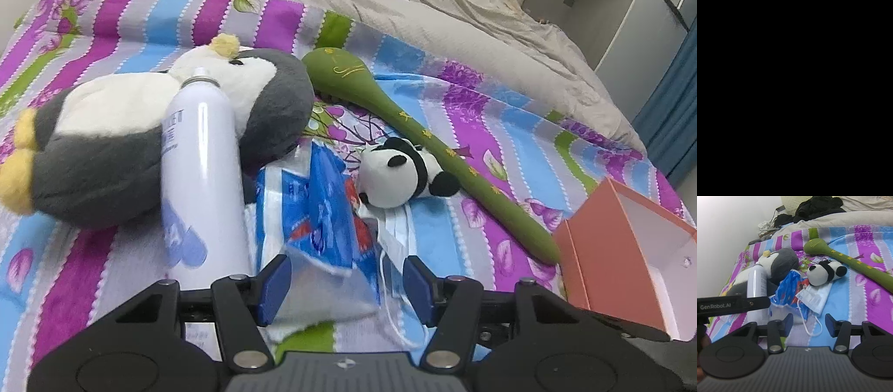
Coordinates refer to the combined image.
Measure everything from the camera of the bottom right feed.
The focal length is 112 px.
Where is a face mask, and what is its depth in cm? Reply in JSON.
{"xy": [814, 295], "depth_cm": 27.9}
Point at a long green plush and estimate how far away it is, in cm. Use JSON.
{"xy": [856, 263], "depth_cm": 28.9}
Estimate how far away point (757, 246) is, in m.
0.659
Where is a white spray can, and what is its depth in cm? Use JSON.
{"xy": [756, 286], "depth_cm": 28.3}
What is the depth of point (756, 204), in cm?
137.5
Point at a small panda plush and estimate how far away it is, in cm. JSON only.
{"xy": [826, 272], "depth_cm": 29.0}
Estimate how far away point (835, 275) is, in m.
0.297
